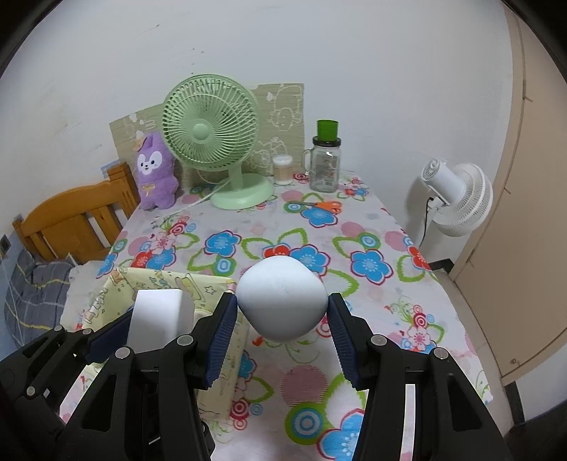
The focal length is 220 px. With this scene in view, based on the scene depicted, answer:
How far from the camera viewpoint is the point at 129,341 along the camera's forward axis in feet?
0.350

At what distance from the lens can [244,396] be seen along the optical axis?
0.717 feet

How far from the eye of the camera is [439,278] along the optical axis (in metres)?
1.165

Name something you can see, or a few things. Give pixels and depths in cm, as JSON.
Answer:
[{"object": "table", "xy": [369, 262], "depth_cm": 37.3}]

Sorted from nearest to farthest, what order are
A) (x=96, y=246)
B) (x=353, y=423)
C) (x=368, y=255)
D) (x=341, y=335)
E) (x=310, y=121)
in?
(x=341, y=335)
(x=353, y=423)
(x=368, y=255)
(x=310, y=121)
(x=96, y=246)

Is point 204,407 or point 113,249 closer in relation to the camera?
point 204,407

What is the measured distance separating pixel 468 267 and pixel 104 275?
1678 millimetres

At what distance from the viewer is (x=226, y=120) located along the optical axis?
0.345 meters

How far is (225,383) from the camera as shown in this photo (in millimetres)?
185

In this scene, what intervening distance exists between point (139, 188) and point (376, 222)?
63.5cm

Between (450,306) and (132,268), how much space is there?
1.665 feet

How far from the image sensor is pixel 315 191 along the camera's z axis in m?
0.567

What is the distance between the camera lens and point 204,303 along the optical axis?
265 millimetres

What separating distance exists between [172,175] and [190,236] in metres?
0.220

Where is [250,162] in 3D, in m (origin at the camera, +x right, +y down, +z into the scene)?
(-0.096, -0.242, 0.627)

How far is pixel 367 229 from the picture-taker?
0.442 m

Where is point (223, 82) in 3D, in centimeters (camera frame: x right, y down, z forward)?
(-10.5, -28.6, 30.2)

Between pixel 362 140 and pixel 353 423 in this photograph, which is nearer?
pixel 353 423
